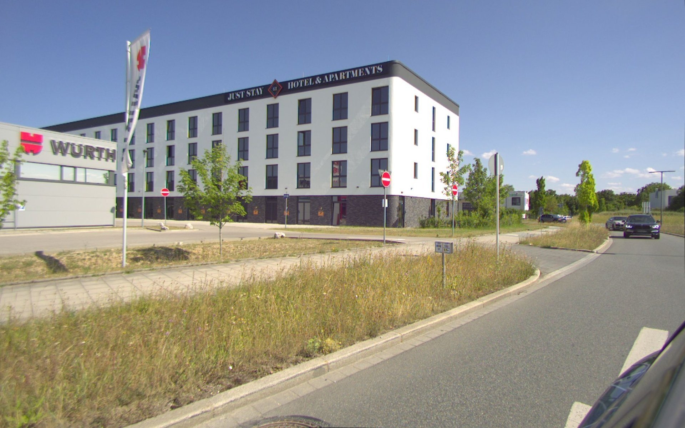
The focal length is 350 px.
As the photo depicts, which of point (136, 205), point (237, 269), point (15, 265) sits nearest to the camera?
point (237, 269)

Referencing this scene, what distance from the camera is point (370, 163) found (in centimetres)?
3262

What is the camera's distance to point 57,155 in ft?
82.4

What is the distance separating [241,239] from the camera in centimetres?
1908

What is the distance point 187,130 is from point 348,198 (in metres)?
23.9

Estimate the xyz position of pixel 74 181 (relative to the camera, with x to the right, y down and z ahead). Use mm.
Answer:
(-19502, -2058, 26212)

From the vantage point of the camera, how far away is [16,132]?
75.6 ft

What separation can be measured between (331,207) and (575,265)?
2568 cm

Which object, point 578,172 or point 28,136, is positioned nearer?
point 28,136

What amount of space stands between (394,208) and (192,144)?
27.0m

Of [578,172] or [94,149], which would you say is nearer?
[94,149]

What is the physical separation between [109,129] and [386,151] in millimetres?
42840

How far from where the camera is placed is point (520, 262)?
8249 millimetres

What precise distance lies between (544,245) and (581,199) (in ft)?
64.9

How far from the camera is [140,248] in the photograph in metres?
15.4

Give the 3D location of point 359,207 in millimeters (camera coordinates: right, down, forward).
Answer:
(2016, -270, 33016)

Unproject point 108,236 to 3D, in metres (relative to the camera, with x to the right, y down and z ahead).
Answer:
(-13.28, 1.46, 20.47)

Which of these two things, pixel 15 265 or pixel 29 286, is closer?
pixel 29 286

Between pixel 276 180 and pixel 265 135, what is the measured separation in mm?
4802

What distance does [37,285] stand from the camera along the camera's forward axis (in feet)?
20.4

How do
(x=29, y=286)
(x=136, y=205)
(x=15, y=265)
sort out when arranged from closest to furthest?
1. (x=29, y=286)
2. (x=15, y=265)
3. (x=136, y=205)

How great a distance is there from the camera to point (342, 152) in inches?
1335

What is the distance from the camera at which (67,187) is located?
25687 millimetres
